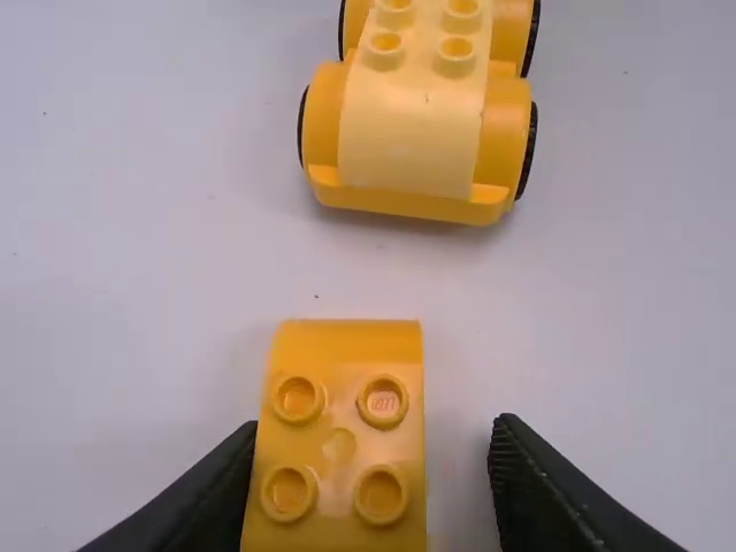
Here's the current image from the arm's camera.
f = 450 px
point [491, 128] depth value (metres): 0.10
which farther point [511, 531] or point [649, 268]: point [649, 268]
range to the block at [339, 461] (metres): 0.08
